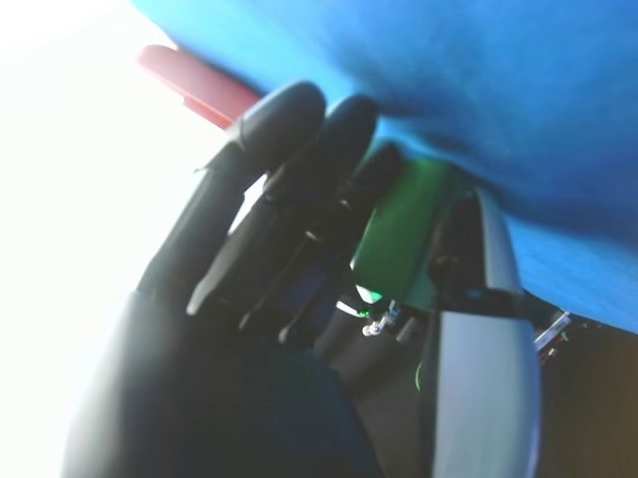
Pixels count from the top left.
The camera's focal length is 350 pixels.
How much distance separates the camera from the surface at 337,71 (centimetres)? About 9.6 cm from the camera.
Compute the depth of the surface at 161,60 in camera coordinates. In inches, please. The camera is 7.3 in from the surface at 161,60.
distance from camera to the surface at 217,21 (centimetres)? The surface at 217,21 sits about 11.1 cm away.
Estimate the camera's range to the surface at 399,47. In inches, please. Maybe 2.6 in.
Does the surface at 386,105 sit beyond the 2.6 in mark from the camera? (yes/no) yes
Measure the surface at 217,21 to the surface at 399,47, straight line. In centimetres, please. Around 7.8 cm.
